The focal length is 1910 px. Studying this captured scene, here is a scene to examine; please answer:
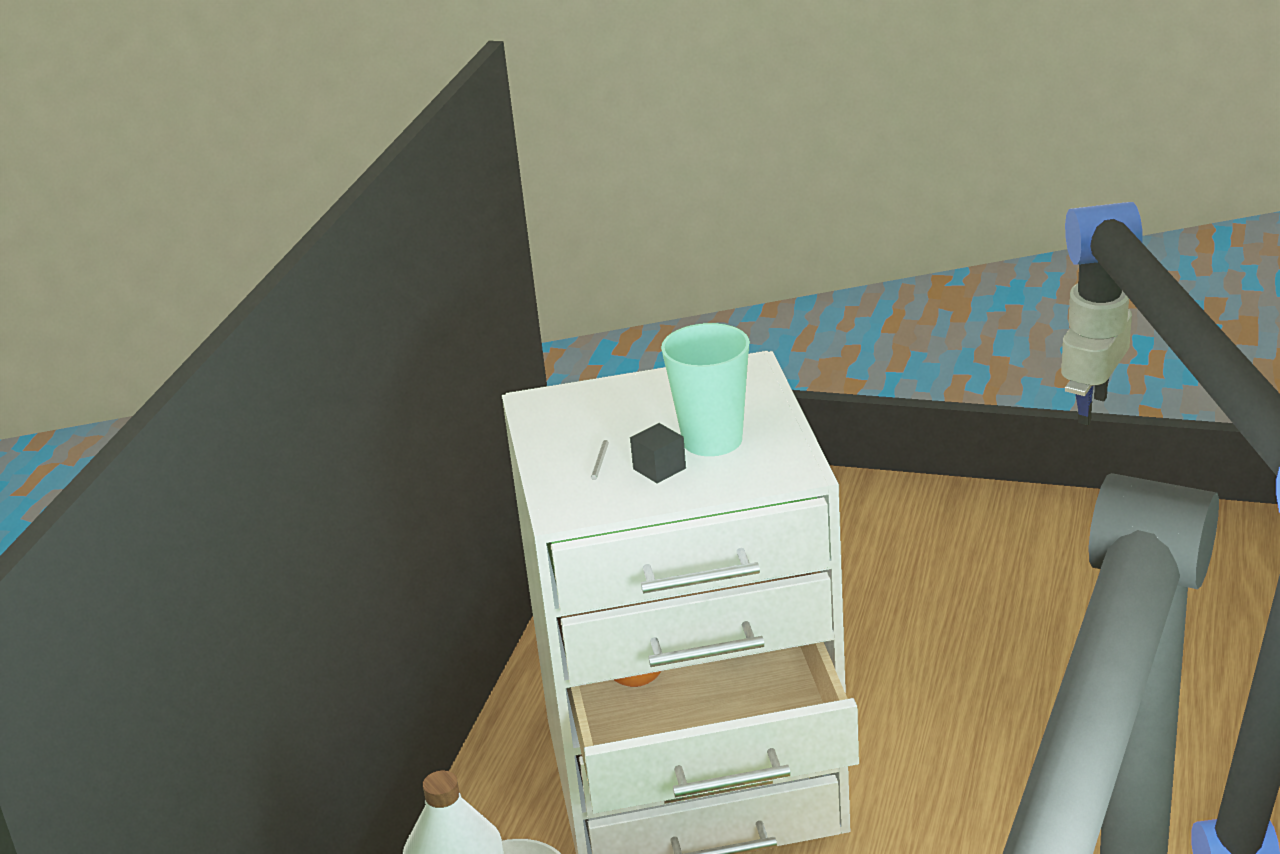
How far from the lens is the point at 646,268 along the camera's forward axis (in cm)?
477.8

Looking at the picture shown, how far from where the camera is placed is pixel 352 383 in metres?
2.064

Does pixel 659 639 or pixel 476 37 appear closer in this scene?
pixel 659 639

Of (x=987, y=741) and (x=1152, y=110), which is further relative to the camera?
(x=1152, y=110)

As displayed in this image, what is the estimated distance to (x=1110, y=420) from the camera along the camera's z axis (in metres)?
2.434

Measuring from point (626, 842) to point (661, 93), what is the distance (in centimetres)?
288.8

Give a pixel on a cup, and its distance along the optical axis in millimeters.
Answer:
(708, 385), 1772 millimeters

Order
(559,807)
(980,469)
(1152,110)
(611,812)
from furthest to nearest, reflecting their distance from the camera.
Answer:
(1152,110) > (980,469) > (559,807) > (611,812)

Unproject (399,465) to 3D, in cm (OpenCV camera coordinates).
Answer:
(-27.8, 4.4, 220.3)

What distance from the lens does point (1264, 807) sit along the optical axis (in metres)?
1.680

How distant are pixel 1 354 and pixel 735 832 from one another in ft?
10.150

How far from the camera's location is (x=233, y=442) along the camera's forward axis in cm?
182.0

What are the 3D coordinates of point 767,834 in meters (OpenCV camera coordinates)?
(0.131, 0.418, 1.960)

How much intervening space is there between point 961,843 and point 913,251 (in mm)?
3103

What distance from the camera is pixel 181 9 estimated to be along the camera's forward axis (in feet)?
13.806

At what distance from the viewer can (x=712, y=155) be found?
4661 millimetres

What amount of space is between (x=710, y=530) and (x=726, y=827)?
368 millimetres

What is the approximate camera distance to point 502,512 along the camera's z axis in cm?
254.4
